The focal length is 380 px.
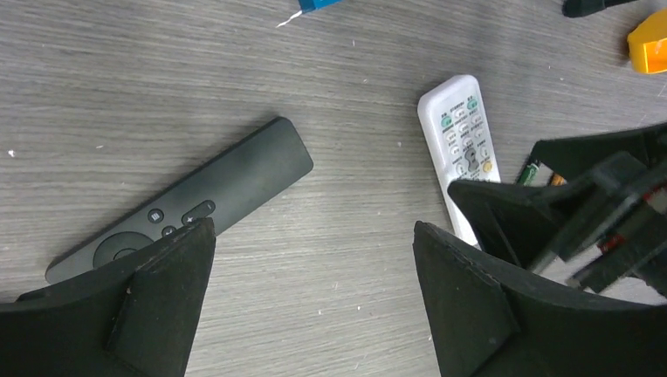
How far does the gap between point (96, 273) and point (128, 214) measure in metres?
0.12

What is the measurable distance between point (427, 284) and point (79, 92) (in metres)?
0.18

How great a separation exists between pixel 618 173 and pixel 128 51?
225 mm

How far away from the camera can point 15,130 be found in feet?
0.55

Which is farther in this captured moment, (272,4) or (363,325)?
(363,325)

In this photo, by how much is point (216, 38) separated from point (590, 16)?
0.33 meters

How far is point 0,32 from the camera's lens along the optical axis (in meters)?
0.16

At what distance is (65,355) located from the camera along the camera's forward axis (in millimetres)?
61

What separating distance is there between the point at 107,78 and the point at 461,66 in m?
0.23

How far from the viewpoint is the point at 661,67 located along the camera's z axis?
1.133ft

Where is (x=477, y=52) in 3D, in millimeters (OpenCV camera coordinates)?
(109, -102, 285)

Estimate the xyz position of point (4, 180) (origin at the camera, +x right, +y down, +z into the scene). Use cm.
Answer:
(-15.6, -0.4, 17.1)

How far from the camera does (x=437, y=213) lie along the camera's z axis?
310mm

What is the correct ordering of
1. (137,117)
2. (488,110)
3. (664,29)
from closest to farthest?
(137,117), (488,110), (664,29)

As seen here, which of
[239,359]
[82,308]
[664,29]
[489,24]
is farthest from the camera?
[664,29]

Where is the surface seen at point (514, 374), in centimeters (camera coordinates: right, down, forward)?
(3.6, 3.7, 7.6)

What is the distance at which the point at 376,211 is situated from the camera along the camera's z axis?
0.919 ft

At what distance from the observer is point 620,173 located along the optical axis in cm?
15.1

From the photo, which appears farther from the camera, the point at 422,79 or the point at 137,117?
the point at 422,79

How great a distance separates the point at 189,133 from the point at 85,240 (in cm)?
7.8

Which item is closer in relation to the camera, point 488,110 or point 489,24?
point 489,24

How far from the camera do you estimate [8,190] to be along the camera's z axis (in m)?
0.17

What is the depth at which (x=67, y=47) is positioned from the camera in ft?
0.56
